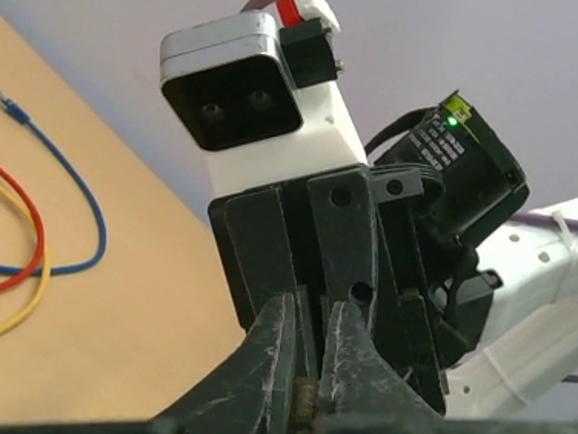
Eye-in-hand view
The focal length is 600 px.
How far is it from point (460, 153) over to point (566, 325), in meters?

0.267 m

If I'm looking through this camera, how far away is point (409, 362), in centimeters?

22.0 cm

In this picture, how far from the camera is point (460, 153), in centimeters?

27.5 cm

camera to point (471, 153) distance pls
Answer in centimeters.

27.4 cm

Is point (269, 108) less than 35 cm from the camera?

Yes

